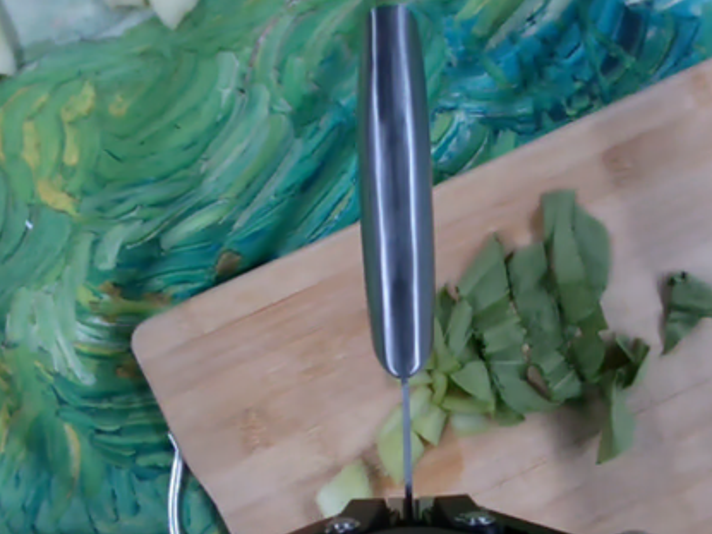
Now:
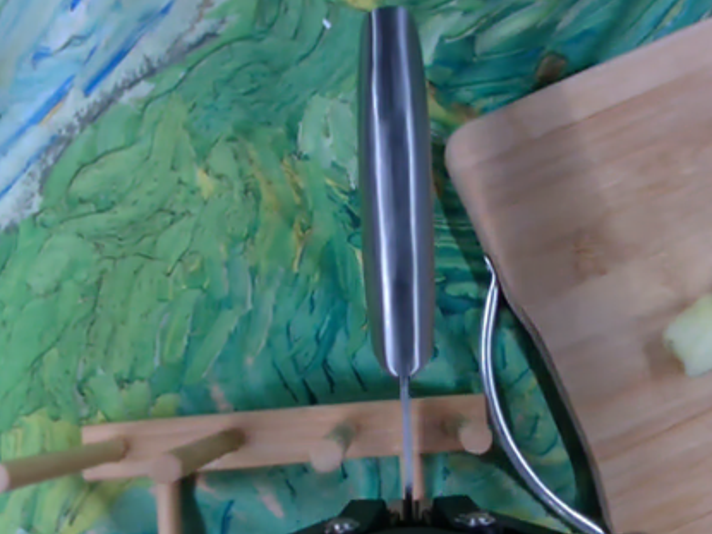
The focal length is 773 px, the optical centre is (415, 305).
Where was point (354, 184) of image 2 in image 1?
[57, 367]
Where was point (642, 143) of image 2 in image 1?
[297, 337]
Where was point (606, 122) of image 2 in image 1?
[268, 318]
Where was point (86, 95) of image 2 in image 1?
out of view
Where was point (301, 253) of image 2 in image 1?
[7, 434]
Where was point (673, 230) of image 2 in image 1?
[322, 412]
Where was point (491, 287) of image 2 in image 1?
[175, 458]
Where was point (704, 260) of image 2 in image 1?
[348, 435]
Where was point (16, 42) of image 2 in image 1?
out of view
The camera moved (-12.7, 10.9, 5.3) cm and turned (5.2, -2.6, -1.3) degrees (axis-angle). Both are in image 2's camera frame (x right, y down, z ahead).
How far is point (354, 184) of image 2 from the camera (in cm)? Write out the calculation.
In image 1: (57, 367)
Lens distortion: small
Without the rotation = (57, 367) rotated by (-5.2, 2.6, 1.3) degrees = (93, 429)
Shift in x = 93 - 354 = -261 px
Pixels from centre = 93 - 415 = -322 px
Depth = (focal length * move right - pixels from centre * move ahead) / shift = (773 * (-12.7) - (-322) * 5.3) / (-261) = (-9817.1 - (-1706.6)) / (-261) = -8110.5 / (-261) = 31.1 cm
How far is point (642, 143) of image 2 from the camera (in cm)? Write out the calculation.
In image 1: (297, 337)
Lens distortion: small
Without the rotation = (297, 337) rotated by (-5.2, 2.6, 1.3) degrees = (330, 405)
Shift in x = 330 - 642 = -312 px
Pixels from centre = 330 - 415 = -85 px
Depth = (focal length * move right - pixels from centre * move ahead) / shift = (773 * (-12.7) - (-85) * 5.3) / (-312) = (-9817.1 - (-450.5)) / (-312) = -9366.6 / (-312) = 30.0 cm
